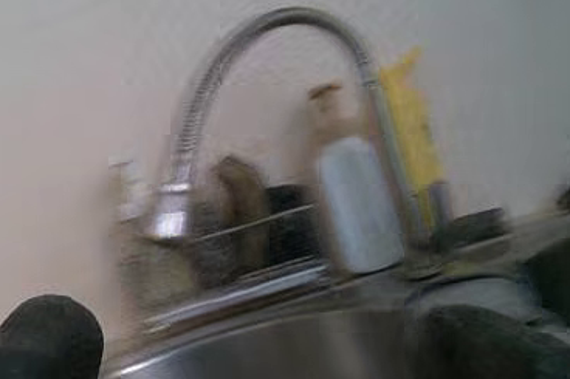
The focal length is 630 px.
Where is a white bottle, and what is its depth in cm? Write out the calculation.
Position in the image: (355, 200)
Opposite edges: (325, 85), (375, 270)
Apparent span = √((375 − 325)² + (270 − 85)²) = 192 px
Actual span ≈ 18.9 cm
Distance from the camera = focal length × actual span ÷ apparent span = 630 × 18.9 ÷ 192 = 62.0 cm
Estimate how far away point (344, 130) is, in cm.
61.7
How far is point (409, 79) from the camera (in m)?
0.639
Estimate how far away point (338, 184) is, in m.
0.611
